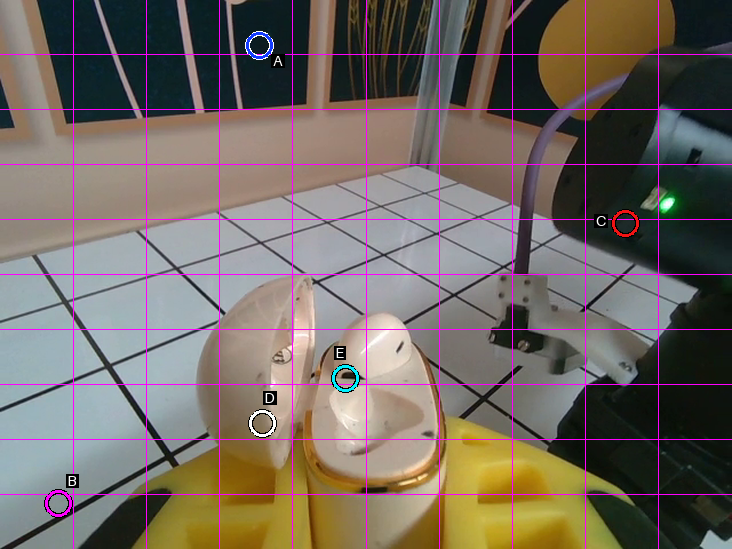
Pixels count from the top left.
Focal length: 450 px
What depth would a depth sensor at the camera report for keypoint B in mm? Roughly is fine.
245 millimeters
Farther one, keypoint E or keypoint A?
keypoint A
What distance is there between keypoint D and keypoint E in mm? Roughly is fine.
28 millimeters
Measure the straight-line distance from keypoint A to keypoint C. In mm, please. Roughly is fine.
542 millimeters
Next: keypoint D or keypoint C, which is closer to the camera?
keypoint D
